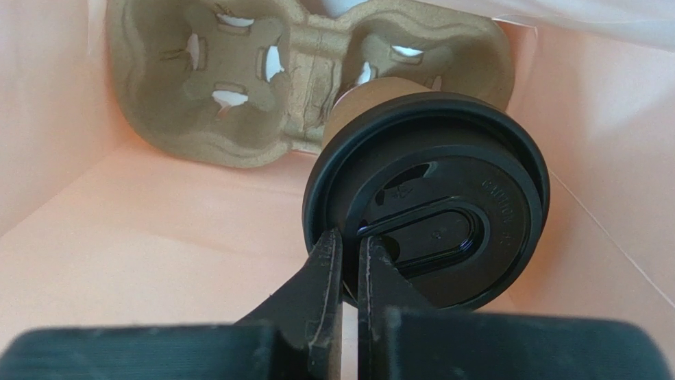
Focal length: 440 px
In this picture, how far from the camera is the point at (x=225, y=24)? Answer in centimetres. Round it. roughly 26 centimetres
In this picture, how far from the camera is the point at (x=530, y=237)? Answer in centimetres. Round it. roughly 14 centimetres
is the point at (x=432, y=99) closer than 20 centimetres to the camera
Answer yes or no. yes
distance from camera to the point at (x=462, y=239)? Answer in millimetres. roughly 146 millimetres
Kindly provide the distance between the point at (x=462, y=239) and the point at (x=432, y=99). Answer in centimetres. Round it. roughly 5 centimetres
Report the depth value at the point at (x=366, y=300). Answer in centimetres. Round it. roughly 9 centimetres
